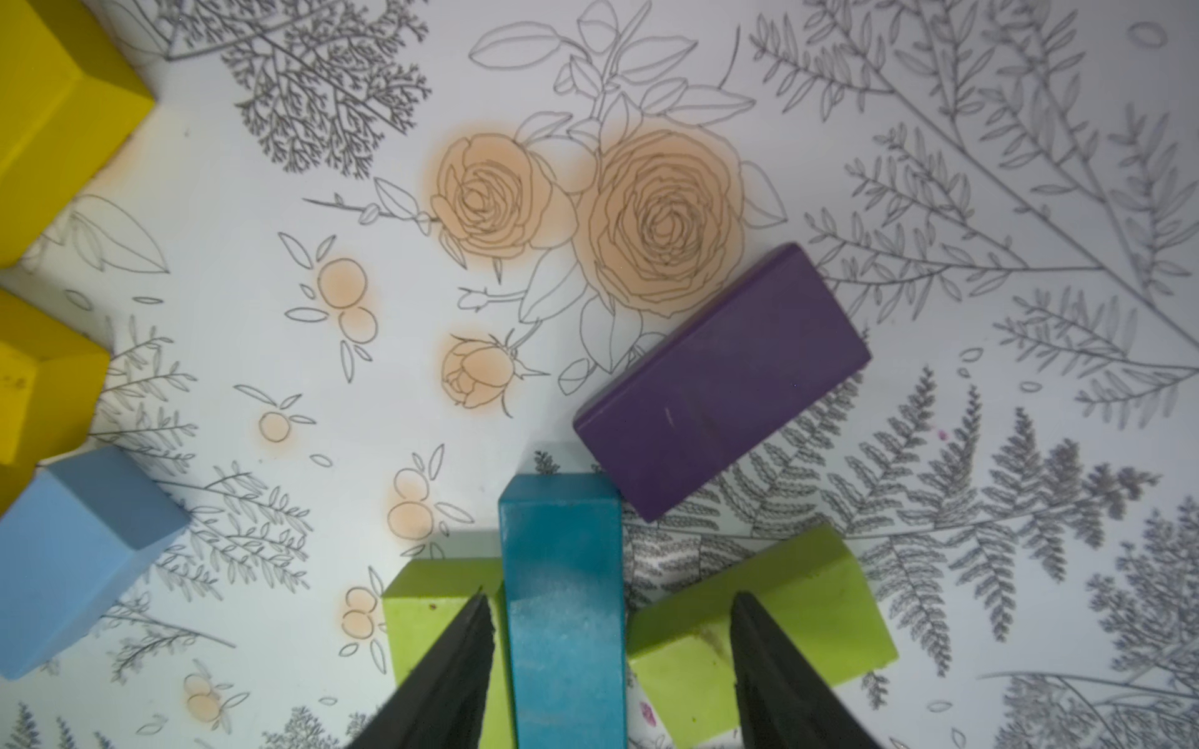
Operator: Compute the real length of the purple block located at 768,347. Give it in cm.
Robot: 6.0cm
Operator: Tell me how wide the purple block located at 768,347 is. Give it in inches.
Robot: 1.2in
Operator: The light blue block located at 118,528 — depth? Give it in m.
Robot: 0.105m
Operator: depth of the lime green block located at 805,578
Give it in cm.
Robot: 10.0cm
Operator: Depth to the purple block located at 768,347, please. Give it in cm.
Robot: 9.0cm
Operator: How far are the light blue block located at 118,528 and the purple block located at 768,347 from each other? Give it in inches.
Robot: 6.4in
